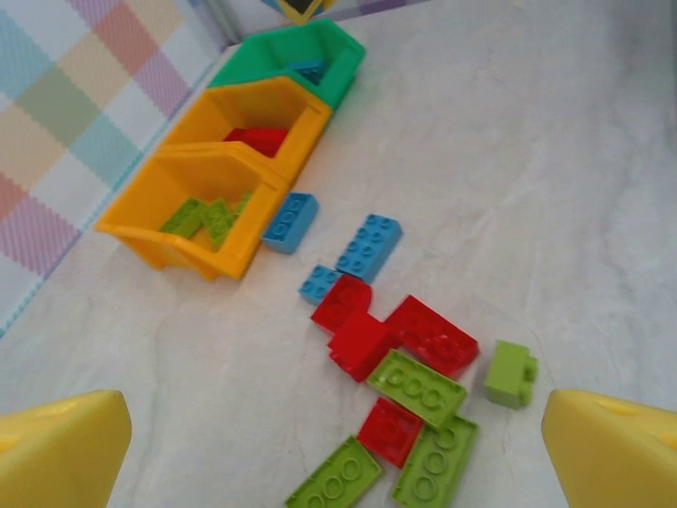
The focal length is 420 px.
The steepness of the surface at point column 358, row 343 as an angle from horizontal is 2°.
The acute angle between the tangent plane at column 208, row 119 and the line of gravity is 5°.
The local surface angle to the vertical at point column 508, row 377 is 88°.
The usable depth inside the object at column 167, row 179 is 75 mm.
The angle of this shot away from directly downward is 43°.
